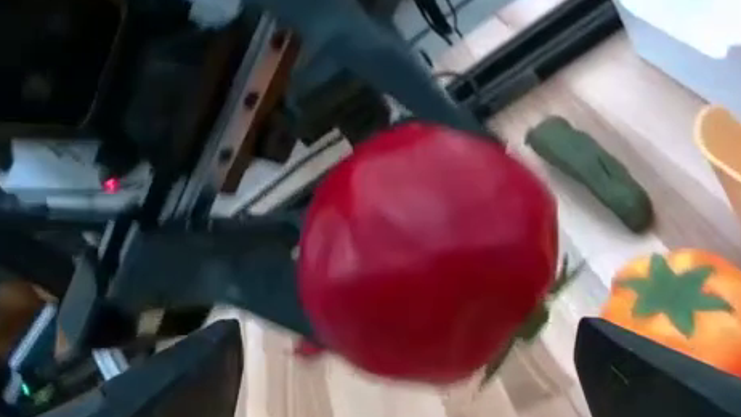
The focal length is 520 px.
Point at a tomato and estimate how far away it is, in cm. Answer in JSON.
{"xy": [427, 249], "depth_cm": 10.4}
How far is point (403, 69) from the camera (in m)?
0.128
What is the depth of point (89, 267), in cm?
16.3
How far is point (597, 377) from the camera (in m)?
0.097
